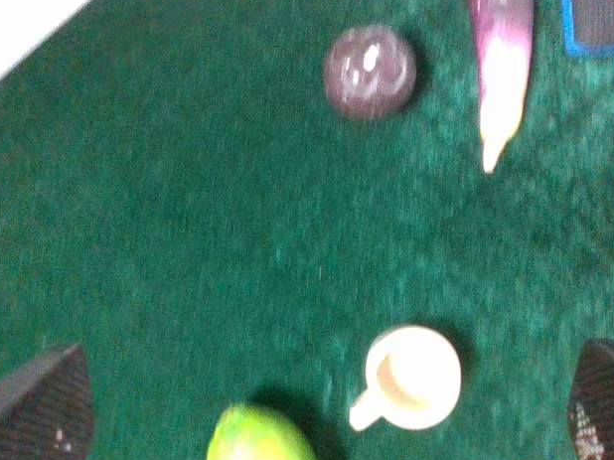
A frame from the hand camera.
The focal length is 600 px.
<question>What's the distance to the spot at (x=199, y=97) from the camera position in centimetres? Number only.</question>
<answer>41.7</answer>
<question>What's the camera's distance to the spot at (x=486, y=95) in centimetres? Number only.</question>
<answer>39.9</answer>
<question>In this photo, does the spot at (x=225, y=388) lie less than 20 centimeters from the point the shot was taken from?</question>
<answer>no</answer>
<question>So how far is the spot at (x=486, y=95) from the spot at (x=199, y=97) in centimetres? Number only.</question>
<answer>19.3</answer>
